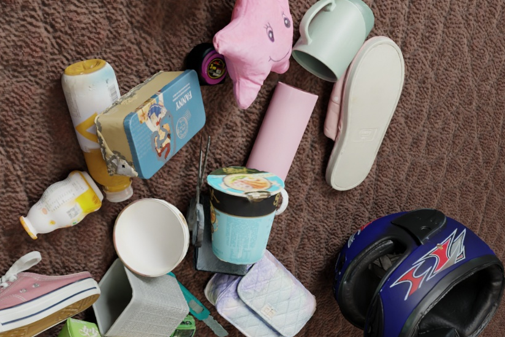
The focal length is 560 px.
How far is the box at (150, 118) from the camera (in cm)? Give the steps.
Endpoints: (105, 161), (199, 86)
Actual size ≈ 15.6 cm
Size in pixels = √((199 - 105)² + (161 - 86)²) = 120 px
Depth = focal length · actual size / size in pixels = 560 · 15.6 / 120 = 72.8 cm
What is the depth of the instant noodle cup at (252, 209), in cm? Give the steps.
Endpoints: (244, 166), (244, 265)
Actual size ≈ 14.3 cm
Size in pixels = 265 - 166 = 99 px
Depth = focal length · actual size / size in pixels = 560 · 14.3 / 99 = 80.9 cm
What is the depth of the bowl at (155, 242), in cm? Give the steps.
Endpoints: (151, 198), (151, 277)
Actual size ≈ 11.6 cm
Size in pixels = 277 - 198 = 79 px
Depth = focal length · actual size / size in pixels = 560 · 11.6 / 79 = 82.2 cm
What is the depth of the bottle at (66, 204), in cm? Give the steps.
Endpoints: (25, 230), (95, 183)
Actual size ≈ 11.3 cm
Size in pixels = √((95 - 25)² + (230 - 183)²) = 84 px
Depth = focal length · actual size / size in pixels = 560 · 11.3 / 84 = 75.3 cm
